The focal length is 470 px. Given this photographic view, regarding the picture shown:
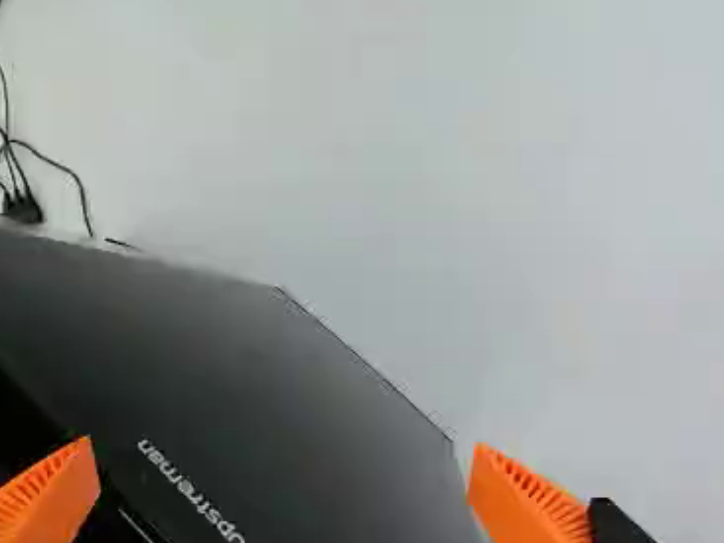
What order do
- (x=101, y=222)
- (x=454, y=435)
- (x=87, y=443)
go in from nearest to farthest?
(x=87, y=443)
(x=454, y=435)
(x=101, y=222)

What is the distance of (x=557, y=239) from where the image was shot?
3.013 feet

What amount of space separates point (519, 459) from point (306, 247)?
0.57 m

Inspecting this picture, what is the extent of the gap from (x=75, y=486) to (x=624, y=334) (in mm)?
929

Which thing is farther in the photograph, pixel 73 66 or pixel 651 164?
pixel 73 66

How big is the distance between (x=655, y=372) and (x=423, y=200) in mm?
503

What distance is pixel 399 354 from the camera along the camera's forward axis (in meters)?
0.92

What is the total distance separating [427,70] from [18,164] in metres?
0.96

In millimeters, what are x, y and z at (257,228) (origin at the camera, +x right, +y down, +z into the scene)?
(-220, -89, 996)

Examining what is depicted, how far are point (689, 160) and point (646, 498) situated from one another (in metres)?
0.57

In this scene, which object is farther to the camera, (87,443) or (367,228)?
(367,228)

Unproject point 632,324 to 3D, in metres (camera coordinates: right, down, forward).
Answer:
(0.462, 0.099, 0.889)

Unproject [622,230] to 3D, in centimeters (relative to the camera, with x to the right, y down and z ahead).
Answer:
(44.0, -6.2, 90.8)

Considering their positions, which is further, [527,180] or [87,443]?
[527,180]

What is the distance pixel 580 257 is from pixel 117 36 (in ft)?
3.52

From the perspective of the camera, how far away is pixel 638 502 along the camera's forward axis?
0.84 m

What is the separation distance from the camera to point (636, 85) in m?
0.93

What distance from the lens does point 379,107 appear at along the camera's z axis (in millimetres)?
984

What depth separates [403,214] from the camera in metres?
0.96

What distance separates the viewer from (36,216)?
3.526 feet

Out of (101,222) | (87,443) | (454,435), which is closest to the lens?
(87,443)

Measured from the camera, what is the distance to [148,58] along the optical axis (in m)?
1.07

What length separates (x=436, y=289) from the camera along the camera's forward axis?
92.6cm
